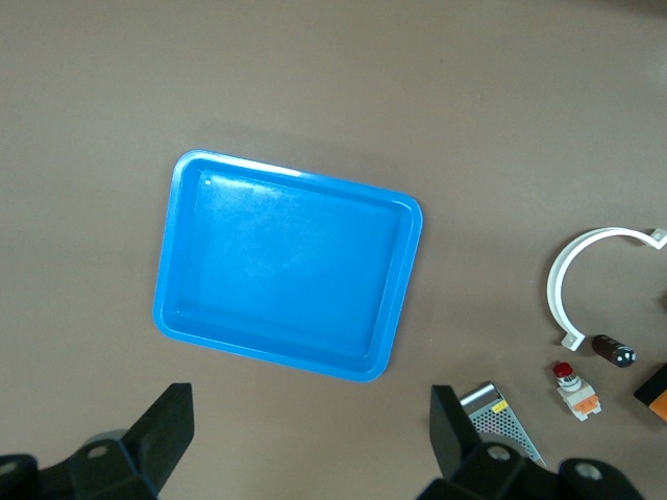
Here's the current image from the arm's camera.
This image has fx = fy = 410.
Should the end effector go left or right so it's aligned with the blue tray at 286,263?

Left, that's it.

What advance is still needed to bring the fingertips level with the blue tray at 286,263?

406 millimetres from the fingertips.

